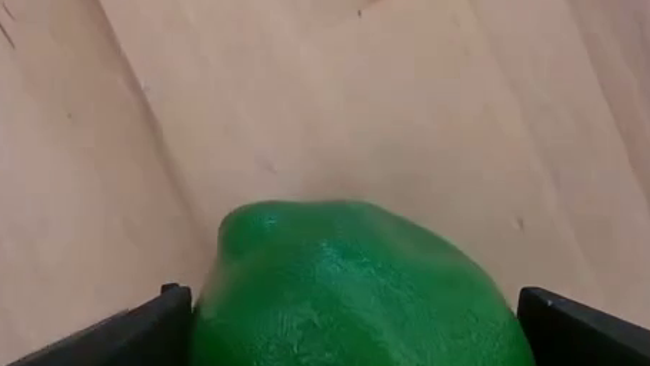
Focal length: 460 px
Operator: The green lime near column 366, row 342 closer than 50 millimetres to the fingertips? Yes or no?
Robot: Yes.
